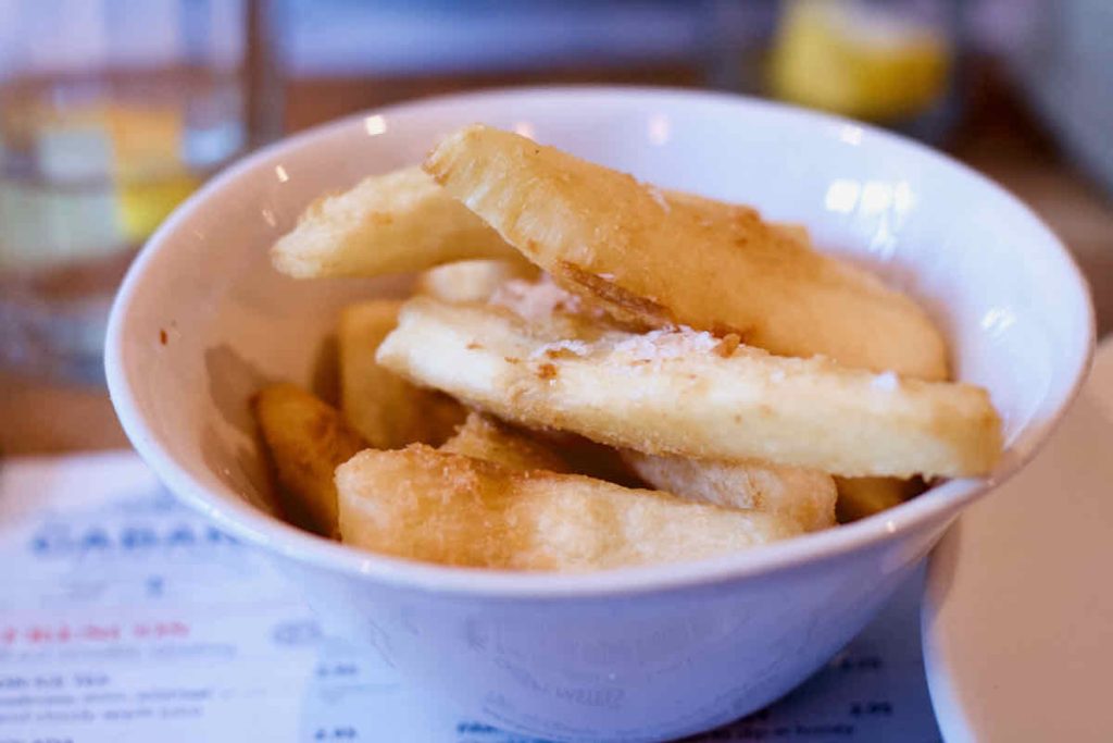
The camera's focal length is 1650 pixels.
Q1. Distance of the bowl rim from the lens? [cm] Leave out the unit.
A1. 22.5

Q2. Do you think the spot at (412, 534) or the spot at (233, 201) is closer to the camera?
A2. spot at (412, 534)

Q3. How much distance separates the camera from the spot at (696, 478)? [cm] Leave out the unit.
A3. 26.6

Q4. distance camera the spot at (517, 170)
[cm] Leave out the unit.
A4. 25.9

